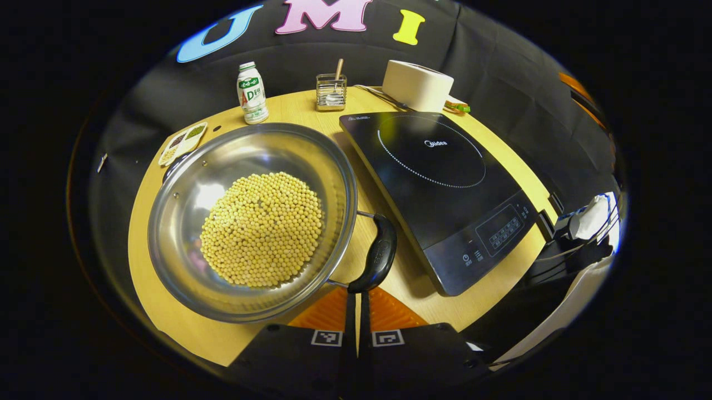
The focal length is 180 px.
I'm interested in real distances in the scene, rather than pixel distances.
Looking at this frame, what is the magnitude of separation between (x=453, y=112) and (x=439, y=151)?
1.272ft

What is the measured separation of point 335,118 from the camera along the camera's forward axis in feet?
1.255

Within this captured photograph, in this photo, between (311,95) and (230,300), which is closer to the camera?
(230,300)

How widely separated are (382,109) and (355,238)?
409mm

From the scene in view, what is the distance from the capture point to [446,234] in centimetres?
16.9

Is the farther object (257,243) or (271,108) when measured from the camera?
(271,108)

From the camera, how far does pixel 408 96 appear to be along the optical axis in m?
0.398

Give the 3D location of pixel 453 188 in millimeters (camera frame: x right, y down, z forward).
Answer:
(130, -24, 210)

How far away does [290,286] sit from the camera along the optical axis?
160 mm

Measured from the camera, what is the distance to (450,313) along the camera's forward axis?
0.520ft

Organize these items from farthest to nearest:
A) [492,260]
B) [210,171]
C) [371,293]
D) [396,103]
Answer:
[396,103] > [210,171] > [492,260] > [371,293]

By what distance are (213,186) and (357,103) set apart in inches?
17.50

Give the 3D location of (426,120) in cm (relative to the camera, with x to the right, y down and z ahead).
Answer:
(14.7, -19.7, 31.2)

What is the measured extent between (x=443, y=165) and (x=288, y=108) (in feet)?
1.485

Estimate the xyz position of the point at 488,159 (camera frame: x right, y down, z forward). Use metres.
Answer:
(0.249, -0.095, 0.255)

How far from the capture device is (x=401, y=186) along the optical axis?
0.675ft

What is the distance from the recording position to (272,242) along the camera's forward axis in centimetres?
18.9

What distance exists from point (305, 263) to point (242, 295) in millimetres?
86

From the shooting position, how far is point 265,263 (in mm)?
172

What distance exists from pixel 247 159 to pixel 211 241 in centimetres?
14.9

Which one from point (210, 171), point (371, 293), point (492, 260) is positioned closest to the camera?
point (371, 293)

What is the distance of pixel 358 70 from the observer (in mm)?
510

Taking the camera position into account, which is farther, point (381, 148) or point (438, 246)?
point (381, 148)
